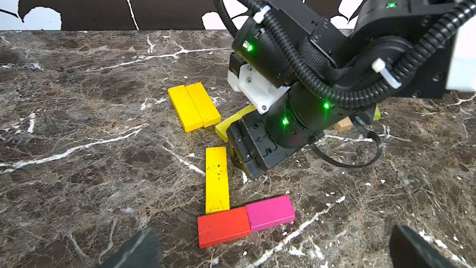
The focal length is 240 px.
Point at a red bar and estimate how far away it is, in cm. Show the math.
Position in the image: (223, 227)
Edges: (198, 233), (249, 221)
Span in the image = sqrt((249 - 198)^2 + (233 - 221)^2) = 52 px
Actual span ≈ 5.9 cm
Distance from the camera = focal length * actual span / span in the image = 240 * 5.9 / 52 = 27.2 cm
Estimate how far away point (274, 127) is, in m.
0.271
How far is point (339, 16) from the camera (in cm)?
75.4
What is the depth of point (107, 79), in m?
0.434
